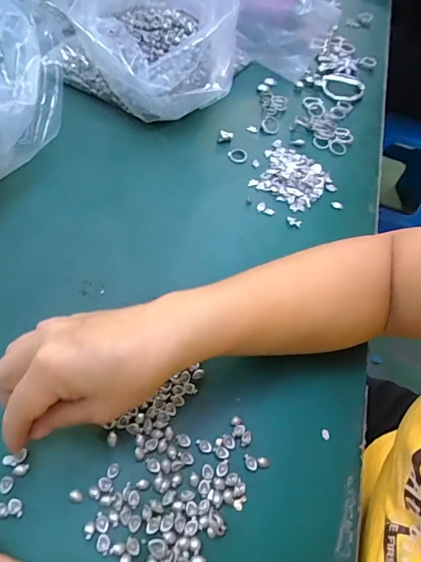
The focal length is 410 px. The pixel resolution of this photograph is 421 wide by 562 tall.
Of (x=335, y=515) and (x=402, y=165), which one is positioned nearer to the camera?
(x=335, y=515)

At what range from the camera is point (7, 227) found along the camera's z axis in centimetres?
38.8

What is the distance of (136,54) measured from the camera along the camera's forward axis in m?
0.46

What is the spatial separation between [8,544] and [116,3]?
552mm

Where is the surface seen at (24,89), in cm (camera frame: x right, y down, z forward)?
(-15.8, -16.3, 35.2)

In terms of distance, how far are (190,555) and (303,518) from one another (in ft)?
0.27

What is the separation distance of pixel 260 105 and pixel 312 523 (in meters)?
0.47

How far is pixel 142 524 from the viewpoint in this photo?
26.8 centimetres

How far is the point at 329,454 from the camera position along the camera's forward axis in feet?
1.01

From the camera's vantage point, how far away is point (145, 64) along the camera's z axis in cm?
45.6

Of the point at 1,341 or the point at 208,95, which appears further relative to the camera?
the point at 208,95

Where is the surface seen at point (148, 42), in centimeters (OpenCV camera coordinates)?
(-6.8, -26.3, 45.8)

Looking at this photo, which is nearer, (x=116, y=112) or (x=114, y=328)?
(x=114, y=328)

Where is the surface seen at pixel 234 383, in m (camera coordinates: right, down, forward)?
(0.019, 0.081, 0.330)

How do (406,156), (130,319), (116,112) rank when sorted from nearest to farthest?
(130,319) → (116,112) → (406,156)

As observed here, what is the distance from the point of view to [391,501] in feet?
0.87

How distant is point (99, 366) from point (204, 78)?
0.36m

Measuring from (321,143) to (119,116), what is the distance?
0.24 m

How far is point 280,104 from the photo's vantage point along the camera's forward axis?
531 millimetres

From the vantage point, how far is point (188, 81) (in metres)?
0.46

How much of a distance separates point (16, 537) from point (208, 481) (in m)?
0.12

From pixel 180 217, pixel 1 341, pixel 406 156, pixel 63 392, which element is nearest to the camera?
pixel 63 392

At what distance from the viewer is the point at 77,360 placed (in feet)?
0.76
